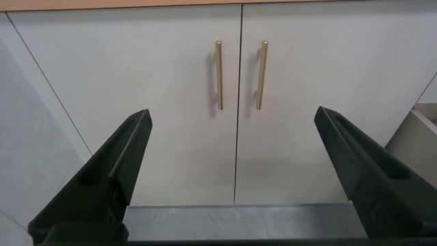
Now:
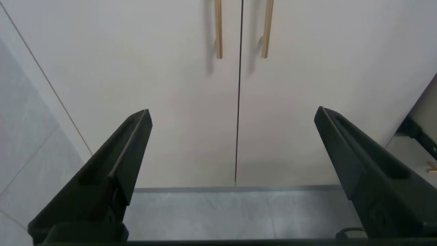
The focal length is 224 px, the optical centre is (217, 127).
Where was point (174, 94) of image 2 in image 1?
[181, 133]
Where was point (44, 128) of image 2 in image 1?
[68, 161]
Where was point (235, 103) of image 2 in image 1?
[234, 140]
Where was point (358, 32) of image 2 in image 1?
[338, 87]
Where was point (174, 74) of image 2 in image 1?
[181, 118]
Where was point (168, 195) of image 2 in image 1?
[173, 210]
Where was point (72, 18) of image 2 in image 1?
[97, 79]
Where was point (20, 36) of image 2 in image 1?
[53, 92]
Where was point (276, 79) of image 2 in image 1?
[270, 122]
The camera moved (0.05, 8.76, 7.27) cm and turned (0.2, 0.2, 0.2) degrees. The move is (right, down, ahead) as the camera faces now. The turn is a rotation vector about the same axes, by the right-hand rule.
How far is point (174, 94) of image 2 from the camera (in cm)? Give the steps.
In image 1: (181, 133)
Lens distortion: small
With the camera's turn undone = (181, 133) rotated by (-0.2, -0.2, -0.2) degrees = (180, 134)
Parallax in y = 134 - 94 = 40 px
Pixels from centre = 134 - 127 = 7 px
Depth = (focal length · move down - pixels from centre · move ahead) / parallax = (224 · 8.76 - 7 · 7.27) / 40 = (1962.24 - 50.89) / 40 = 1911.35 / 40 = 47.8 cm
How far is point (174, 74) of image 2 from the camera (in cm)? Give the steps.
In image 1: (181, 118)
Lens distortion: small
With the camera's turn undone = (181, 118) rotated by (-0.2, -0.2, -0.2) degrees = (180, 119)
Parallax in y = 119 - 74 = 45 px
Pixels from centre = 119 - 127 = -8 px
Depth = (focal length · move down - pixels from centre · move ahead) / parallax = (224 · 8.76 - (-8) · 7.27) / 45 = (1962.24 - (-58.16)) / 45 = 2020.4 / 45 = 44.9 cm
